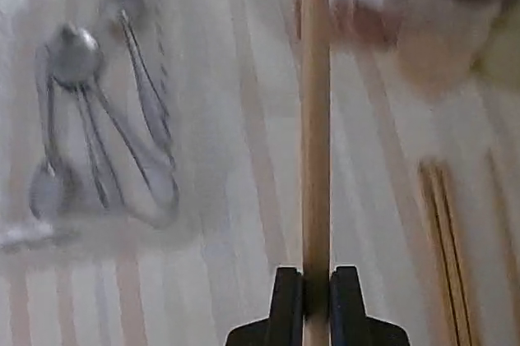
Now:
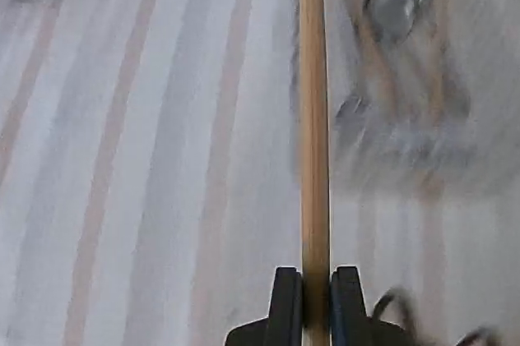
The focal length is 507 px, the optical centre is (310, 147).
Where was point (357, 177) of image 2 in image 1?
[51, 248]
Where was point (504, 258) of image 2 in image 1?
[222, 309]
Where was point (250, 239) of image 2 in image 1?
out of view
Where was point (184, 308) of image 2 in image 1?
out of view
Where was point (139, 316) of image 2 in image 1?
out of view
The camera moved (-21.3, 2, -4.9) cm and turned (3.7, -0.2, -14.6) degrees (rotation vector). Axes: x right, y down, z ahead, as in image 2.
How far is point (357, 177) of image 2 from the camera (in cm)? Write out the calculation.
Same point in image 1: (51, 248)
Lens distortion: too large to triangulate
Depth by eye ≈ 34.5 cm
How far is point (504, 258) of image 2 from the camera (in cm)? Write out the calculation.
Same point in image 1: (222, 309)
Lens distortion: too large to triangulate
Depth by eye ≈ 33.1 cm
